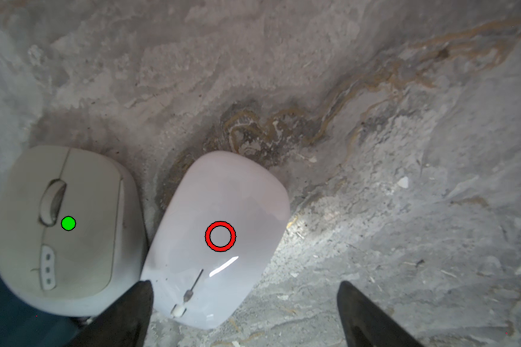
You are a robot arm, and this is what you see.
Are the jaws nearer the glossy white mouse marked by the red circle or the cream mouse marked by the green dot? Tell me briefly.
The glossy white mouse.
